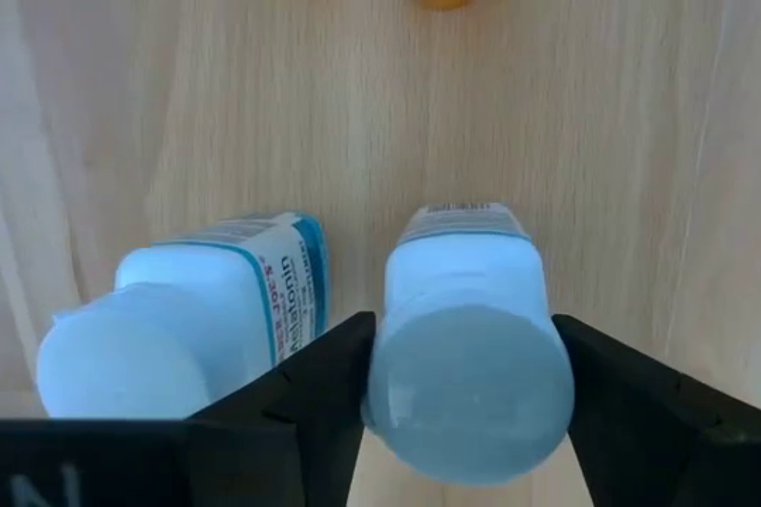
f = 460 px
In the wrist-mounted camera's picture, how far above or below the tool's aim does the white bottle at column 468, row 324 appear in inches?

0.7 inches up

